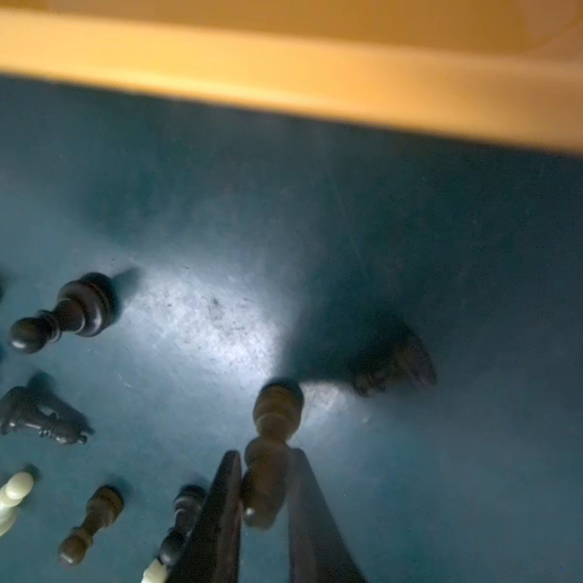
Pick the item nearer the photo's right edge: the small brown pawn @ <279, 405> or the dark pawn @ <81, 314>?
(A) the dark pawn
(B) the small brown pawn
B
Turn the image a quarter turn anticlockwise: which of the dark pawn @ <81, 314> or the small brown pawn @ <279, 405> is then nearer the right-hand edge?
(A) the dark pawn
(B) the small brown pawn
B
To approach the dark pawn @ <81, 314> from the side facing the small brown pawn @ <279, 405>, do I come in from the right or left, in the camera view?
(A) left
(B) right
B
